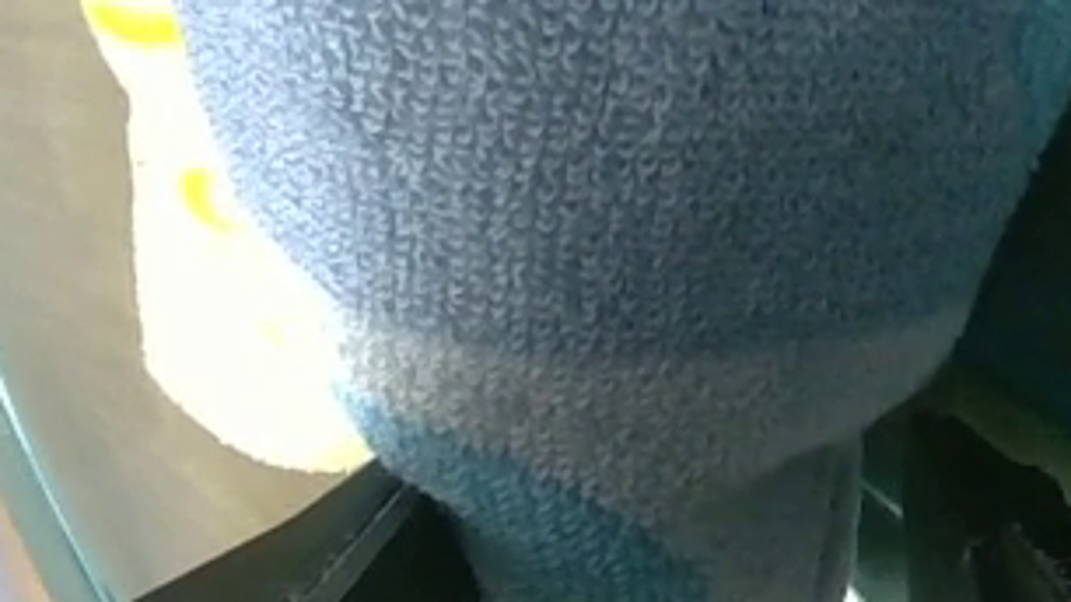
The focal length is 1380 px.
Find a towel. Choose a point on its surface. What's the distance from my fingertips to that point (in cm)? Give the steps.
Where the fingertips would meet: at (697, 430), depth ≈ 14.9 cm
Towel: at (635, 82), depth ≈ 8.5 cm
Forward = object depth - fingertip depth = 8.5 - 14.9 = -6.4 cm
Right of the fingertips ≈ -0.3 cm
Down from the fingertips ≈ -2.9 cm
Total distance = √(forward² + right² + down²) = √((-6.4)² + (-0.3)² + (-2.9)²) = 7.0 cm
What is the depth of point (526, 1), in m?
0.082
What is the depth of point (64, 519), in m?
0.743
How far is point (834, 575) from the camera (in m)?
0.138
